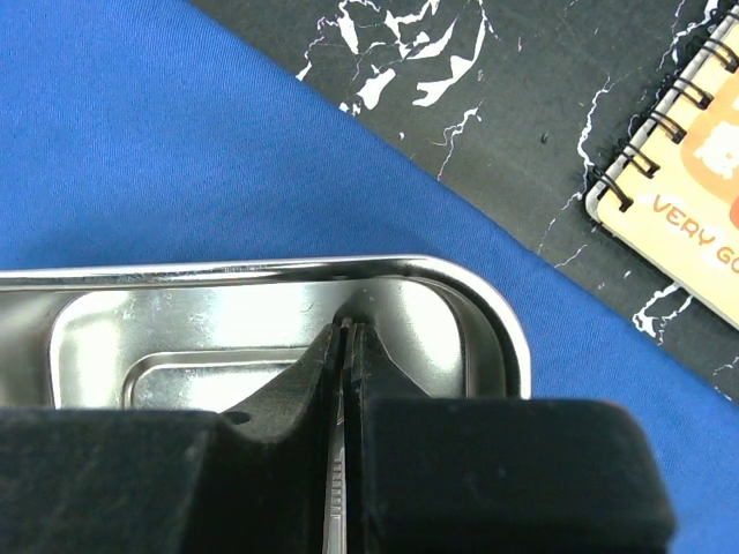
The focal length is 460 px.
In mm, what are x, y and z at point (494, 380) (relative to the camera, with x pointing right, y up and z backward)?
(36, -29, -133)

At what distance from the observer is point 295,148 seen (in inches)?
5.72

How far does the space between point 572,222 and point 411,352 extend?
0.228ft

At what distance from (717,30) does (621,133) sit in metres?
0.04

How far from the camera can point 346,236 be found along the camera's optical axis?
14.8 centimetres

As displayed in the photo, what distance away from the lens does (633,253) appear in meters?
0.15

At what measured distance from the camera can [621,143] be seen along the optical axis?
0.483 ft

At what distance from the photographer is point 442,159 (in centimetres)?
15.1

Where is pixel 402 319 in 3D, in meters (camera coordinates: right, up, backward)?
(0.011, -0.012, -0.150)

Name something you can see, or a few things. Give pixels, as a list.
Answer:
- slender ribbed steel instrument [343, 486]

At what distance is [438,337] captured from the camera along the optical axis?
0.15 m

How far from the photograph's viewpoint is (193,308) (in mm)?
152

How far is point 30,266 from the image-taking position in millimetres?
152

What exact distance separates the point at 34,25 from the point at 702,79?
0.21m

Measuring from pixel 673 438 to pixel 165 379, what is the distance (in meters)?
0.17
